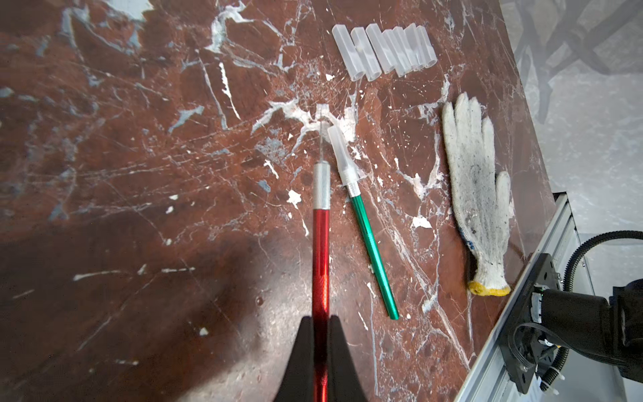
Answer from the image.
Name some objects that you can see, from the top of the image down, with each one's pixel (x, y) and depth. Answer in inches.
1. clear plastic cap: [412, 34], 8.9 in
2. clear plastic cap: [358, 35], 7.4 in
3. clear plastic cap: [425, 46], 9.4 in
4. clear plastic cap: [385, 55], 7.9 in
5. clear plastic cap: [356, 70], 7.0 in
6. green pen: [347, 169], 6.3 in
7. clear plastic cap: [348, 171], 6.3 in
8. white cotton glove: [481, 199], 10.5 in

